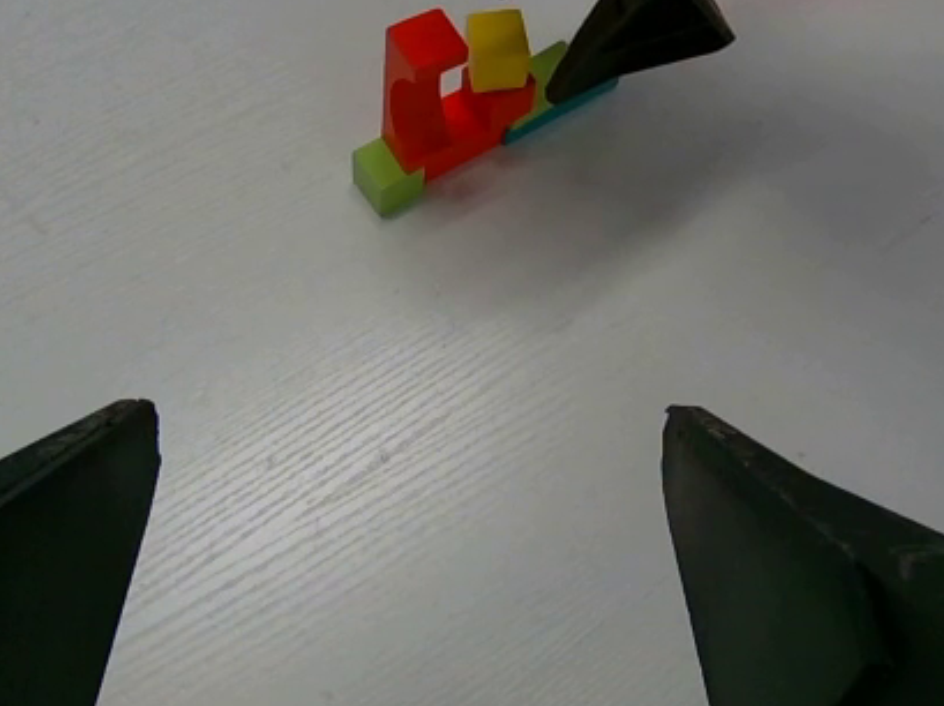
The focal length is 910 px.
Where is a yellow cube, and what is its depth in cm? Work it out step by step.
Location: (497, 31)
Edges: (496, 12), (501, 88)
Apparent size = √((501 - 496)² + (88 - 12)²) = 76 px
Actual size ≈ 3.2 cm
Depth = focal length · actual size / apparent size = 910 · 3.2 / 76 = 38.3 cm
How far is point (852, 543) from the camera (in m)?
0.09
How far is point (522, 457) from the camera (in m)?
0.40
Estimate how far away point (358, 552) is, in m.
0.38
